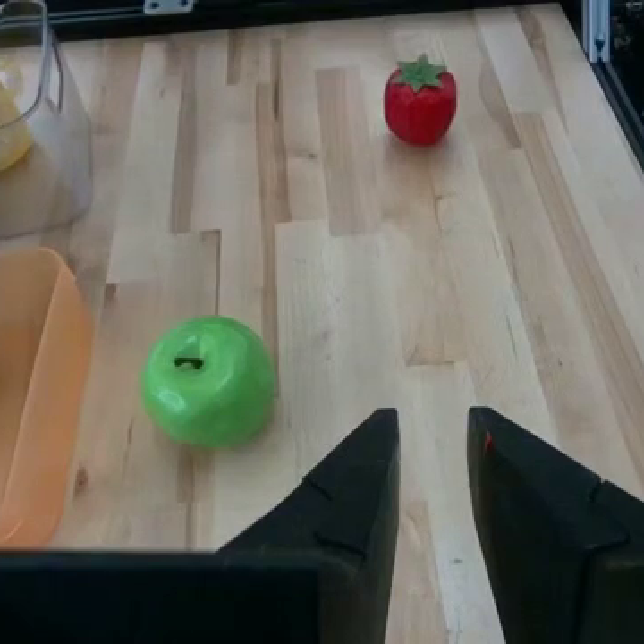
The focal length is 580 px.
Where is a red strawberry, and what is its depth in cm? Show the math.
Position in the image: (419, 86)
Edges: (420, 56), (420, 144)
Size in the image = 144 − 56 = 88 px
Actual size ≈ 7.1 cm
Distance from the camera = focal length × actual size / size in the image = 580 × 7.1 / 88 = 46.8 cm
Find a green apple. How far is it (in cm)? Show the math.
Position in the image: (208, 372)
Edges: (142, 381), (274, 381)
Size in the image = 274 − 142 = 132 px
Actual size ≈ 7.4 cm
Distance from the camera = focal length × actual size / size in the image = 580 × 7.4 / 132 = 32.5 cm
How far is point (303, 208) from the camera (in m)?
0.481
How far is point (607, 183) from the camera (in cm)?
49.3
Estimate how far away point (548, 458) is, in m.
0.082
